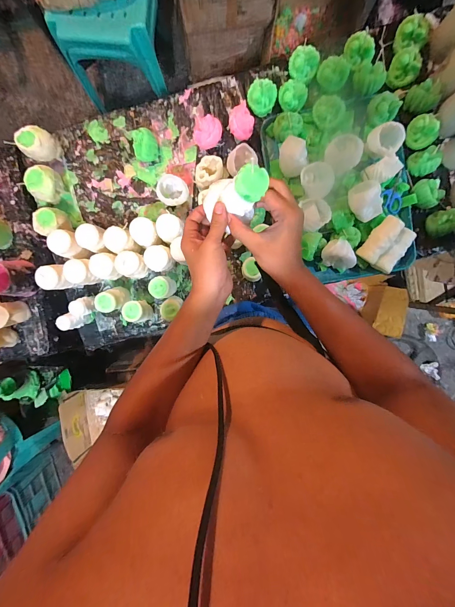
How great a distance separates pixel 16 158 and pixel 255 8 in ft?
3.432

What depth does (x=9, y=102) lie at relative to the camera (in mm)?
1314

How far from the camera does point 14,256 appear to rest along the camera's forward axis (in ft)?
2.457

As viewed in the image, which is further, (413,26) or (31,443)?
(31,443)

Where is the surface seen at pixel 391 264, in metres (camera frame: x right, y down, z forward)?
(0.410, -0.098, 0.685)

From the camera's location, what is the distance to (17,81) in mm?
1350

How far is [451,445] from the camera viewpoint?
30.5 centimetres

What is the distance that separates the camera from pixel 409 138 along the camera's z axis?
66.3 centimetres

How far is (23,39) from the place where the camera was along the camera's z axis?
129.6 centimetres

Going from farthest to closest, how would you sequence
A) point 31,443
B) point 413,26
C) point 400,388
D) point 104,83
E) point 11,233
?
point 104,83
point 31,443
point 11,233
point 413,26
point 400,388

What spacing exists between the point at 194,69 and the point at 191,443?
1558 mm

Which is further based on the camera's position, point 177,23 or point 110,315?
point 177,23

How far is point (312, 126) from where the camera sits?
0.682 meters

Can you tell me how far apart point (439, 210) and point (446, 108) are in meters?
0.228

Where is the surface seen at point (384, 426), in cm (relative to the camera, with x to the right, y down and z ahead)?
(14.1, 11.0, 24.5)

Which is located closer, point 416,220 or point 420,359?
point 416,220

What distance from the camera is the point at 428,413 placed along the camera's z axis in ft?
1.098

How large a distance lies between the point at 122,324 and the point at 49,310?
22.2 centimetres

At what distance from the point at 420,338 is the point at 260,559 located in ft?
5.195

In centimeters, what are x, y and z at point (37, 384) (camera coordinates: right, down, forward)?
(-77.6, 32.8, 111.5)

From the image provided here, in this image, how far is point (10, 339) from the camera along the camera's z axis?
0.744m

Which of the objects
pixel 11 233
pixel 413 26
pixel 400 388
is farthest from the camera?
pixel 11 233

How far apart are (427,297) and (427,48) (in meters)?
0.768
